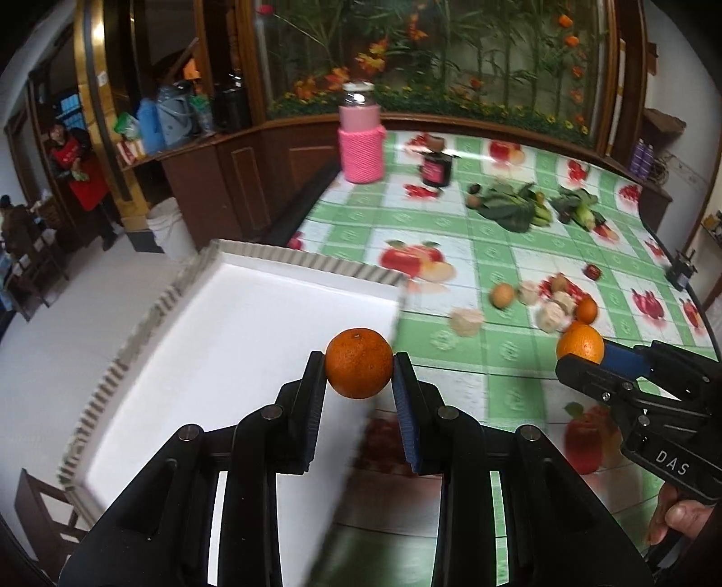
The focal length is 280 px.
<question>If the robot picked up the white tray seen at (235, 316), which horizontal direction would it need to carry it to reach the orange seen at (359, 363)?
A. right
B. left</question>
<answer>A.</answer>
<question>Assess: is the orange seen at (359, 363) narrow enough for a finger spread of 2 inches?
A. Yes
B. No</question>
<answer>A.</answer>
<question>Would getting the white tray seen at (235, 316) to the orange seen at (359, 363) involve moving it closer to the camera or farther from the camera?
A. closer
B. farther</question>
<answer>A.</answer>
